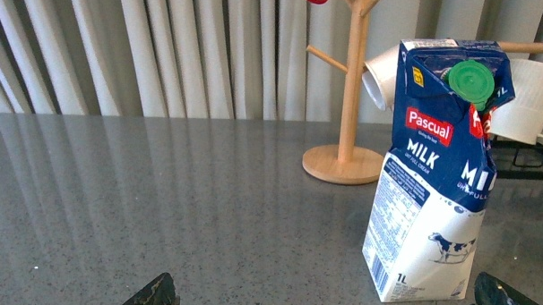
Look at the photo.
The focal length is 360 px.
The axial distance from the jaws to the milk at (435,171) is 15 centimeters.
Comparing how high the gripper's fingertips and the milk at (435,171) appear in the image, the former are lower.
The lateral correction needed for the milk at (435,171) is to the right.
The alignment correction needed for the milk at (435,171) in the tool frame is 10 centimeters right and 4 centimeters down.
